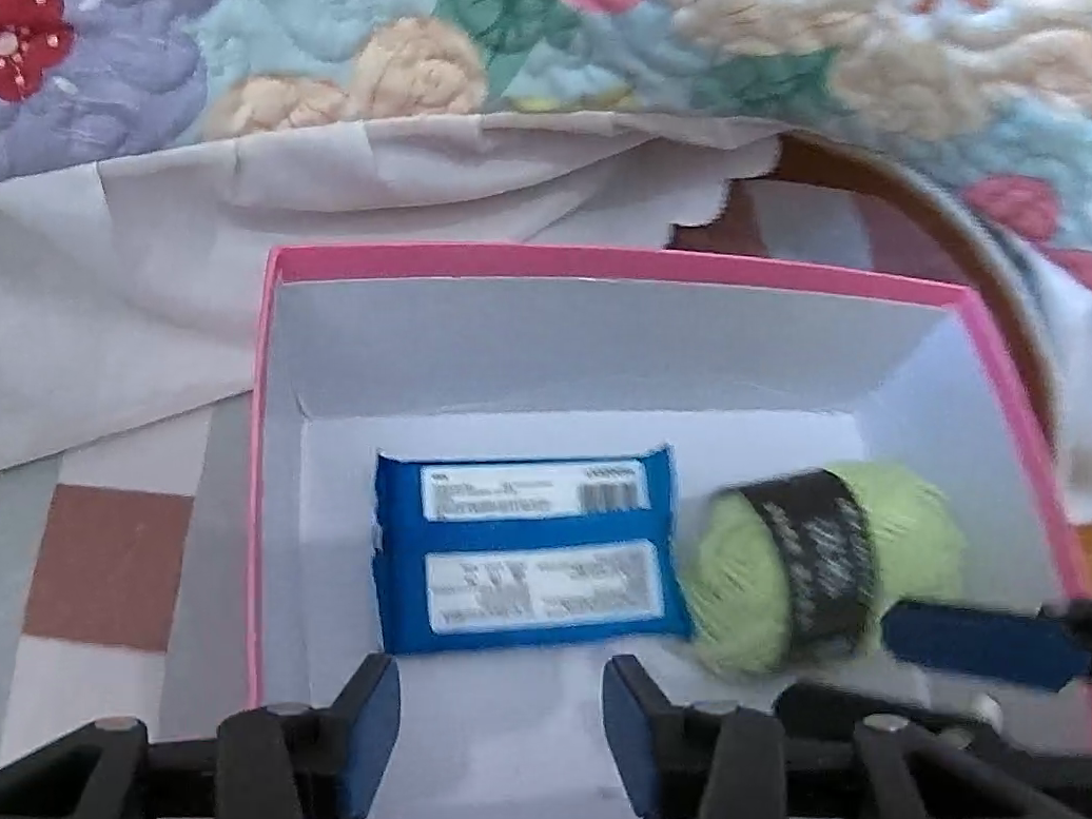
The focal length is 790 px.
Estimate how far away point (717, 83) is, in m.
0.251
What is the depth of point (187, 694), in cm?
27.2
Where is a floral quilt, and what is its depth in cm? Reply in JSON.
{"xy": [1086, 37], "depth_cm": 16.3}
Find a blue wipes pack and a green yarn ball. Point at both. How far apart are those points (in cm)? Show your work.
Blue wipes pack: at (552, 550), depth ≈ 30.1 cm
Green yarn ball: at (735, 584), depth ≈ 26.6 cm
Offset in the image plane ≈ 6.3 cm
Depth offset = 30.1 − 26.6 = 3.5 cm
Total distance = √(offset in the image plane² + depth offset²) = √(6.3² + 3.5²) = 7.2 cm
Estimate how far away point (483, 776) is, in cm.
27.4
